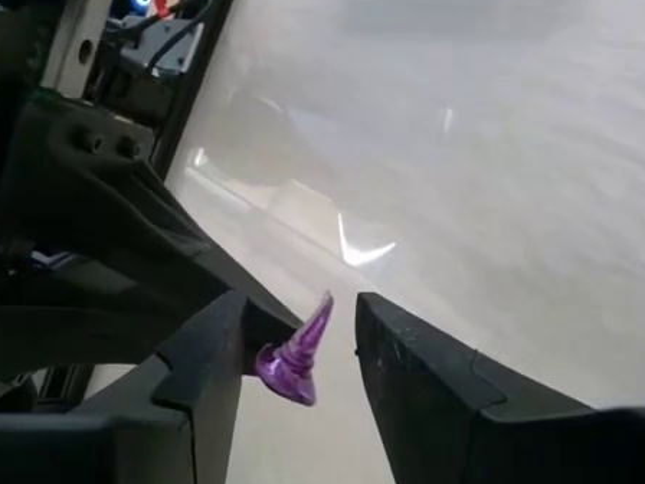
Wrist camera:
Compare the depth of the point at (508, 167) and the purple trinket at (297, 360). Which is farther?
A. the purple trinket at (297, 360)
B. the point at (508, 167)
B

